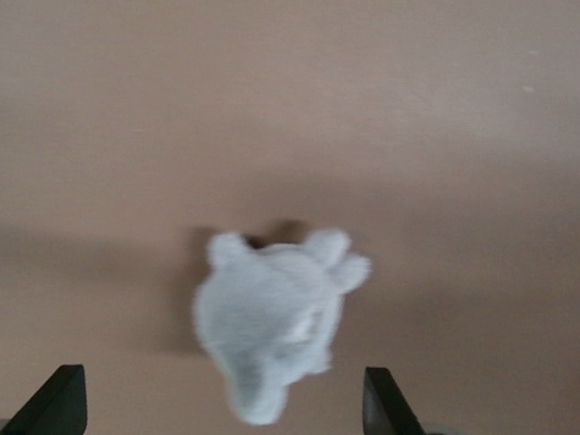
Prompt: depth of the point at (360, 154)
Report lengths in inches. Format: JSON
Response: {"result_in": 12.5}

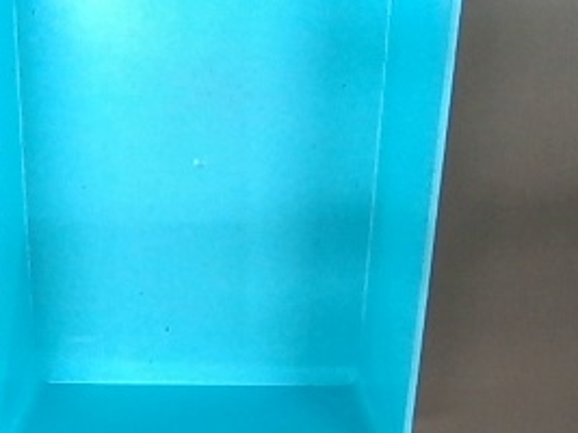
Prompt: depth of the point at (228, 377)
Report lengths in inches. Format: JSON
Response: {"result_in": 22.2}

